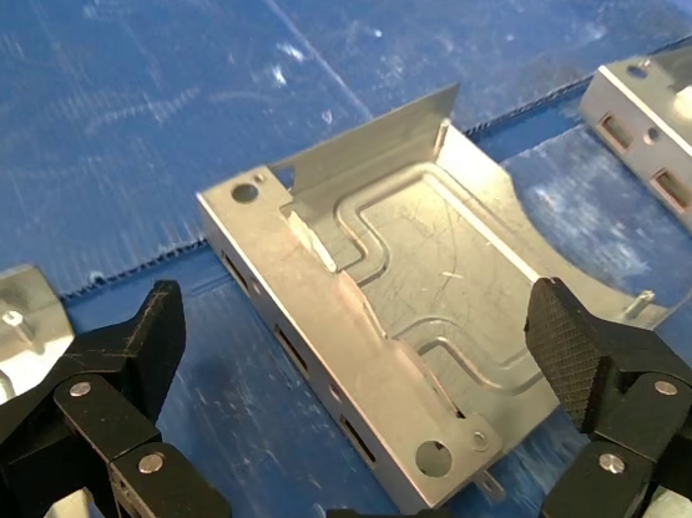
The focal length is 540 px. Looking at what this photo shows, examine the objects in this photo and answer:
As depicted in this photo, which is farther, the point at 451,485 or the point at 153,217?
the point at 153,217

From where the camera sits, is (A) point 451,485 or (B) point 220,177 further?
(B) point 220,177

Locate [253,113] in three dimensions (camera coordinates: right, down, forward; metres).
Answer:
(-0.037, -0.059, 0.218)

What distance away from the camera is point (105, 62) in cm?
22.6

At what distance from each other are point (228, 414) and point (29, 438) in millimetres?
61

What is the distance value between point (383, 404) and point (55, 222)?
0.129 m

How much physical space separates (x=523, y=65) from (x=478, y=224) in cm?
10.3

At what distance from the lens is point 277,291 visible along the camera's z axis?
0.143 metres

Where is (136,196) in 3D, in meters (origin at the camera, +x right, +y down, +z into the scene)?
(-0.075, -0.022, 0.190)

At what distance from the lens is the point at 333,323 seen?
0.454 ft

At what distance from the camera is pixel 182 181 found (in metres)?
0.196

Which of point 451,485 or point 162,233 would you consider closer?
point 451,485

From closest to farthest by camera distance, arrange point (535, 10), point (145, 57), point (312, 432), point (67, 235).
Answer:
point (312, 432), point (67, 235), point (145, 57), point (535, 10)

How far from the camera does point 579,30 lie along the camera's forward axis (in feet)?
0.903

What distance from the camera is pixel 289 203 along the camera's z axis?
159 millimetres

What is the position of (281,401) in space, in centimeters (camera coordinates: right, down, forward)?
(-1.9, 4.1, 15.4)

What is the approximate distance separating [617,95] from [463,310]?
0.112 m

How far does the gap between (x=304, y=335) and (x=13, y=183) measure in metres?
0.129

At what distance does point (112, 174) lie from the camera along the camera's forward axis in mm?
194

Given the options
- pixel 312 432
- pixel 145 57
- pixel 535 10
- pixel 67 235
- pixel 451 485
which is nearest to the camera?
pixel 451 485

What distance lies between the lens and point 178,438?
0.146 meters

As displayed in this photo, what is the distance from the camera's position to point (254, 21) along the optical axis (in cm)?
25.1
